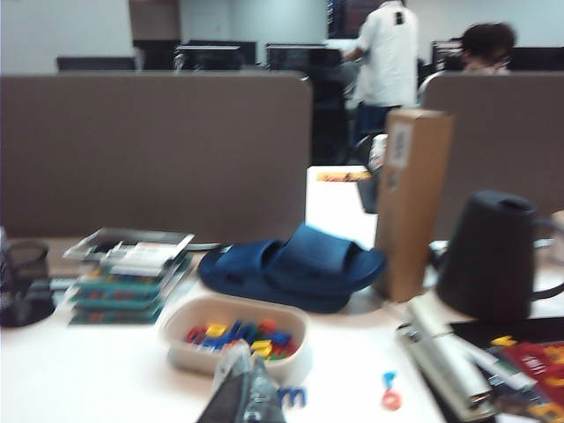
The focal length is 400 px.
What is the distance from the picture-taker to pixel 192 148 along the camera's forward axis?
2.403ft

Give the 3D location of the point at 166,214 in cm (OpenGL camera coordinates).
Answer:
(-23.4, -0.8, -78.2)

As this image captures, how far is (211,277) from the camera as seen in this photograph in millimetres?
684

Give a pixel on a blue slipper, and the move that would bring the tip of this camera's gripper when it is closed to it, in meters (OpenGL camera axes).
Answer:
(291, 264), offset (0.015, -0.047, -0.521)

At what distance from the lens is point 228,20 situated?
440.6 cm

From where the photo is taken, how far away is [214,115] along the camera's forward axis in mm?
710

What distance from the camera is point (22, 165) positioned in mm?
733

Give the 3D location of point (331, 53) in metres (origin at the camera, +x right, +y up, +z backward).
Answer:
(0.316, 1.109, -2.840)

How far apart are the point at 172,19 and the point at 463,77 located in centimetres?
444.7

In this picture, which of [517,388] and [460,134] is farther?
[460,134]

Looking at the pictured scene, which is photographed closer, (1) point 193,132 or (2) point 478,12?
(1) point 193,132

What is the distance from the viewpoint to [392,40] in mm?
3254

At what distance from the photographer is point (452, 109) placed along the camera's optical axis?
0.708 meters

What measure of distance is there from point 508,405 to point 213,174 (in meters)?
0.569

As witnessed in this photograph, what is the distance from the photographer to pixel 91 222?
0.780 metres

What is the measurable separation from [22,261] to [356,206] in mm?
774

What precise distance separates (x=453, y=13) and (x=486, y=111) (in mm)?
4143

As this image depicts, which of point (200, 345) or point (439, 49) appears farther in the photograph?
point (439, 49)
